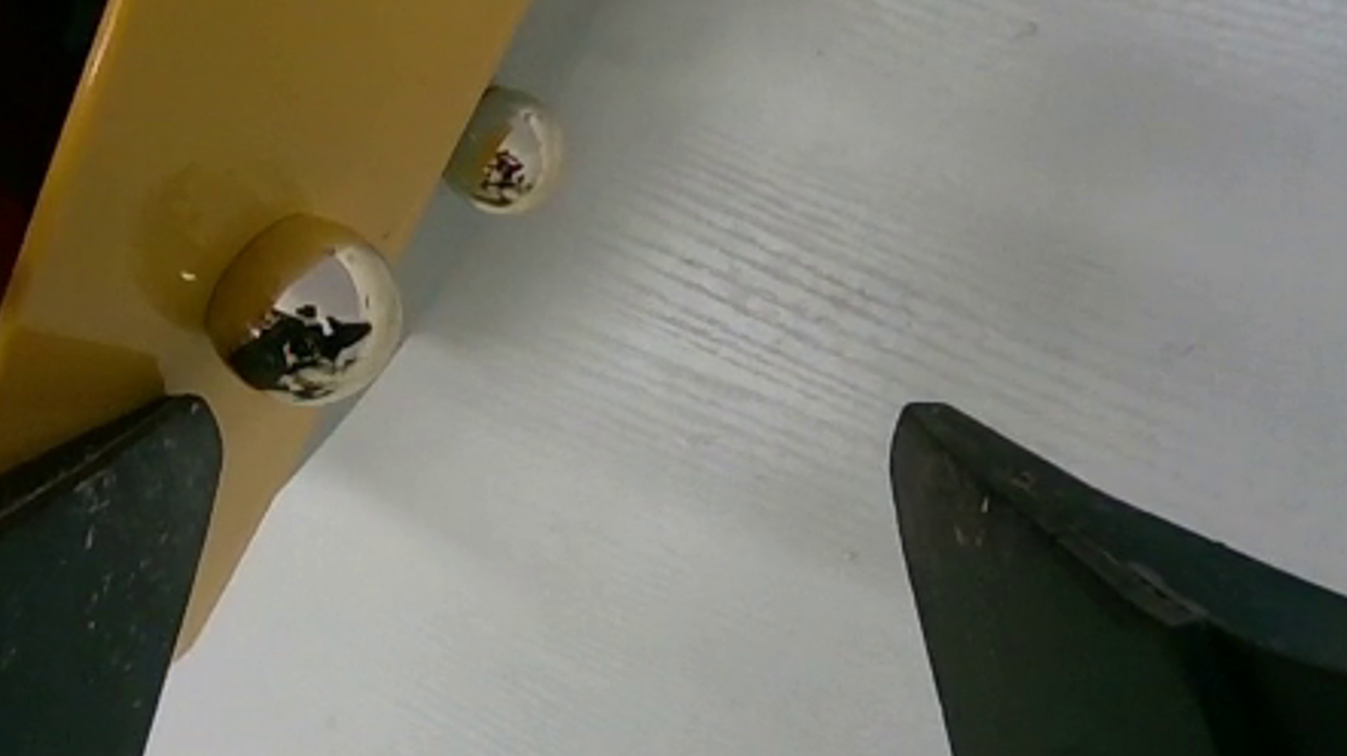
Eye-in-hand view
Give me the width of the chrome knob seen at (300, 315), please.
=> 2.2 centimeters
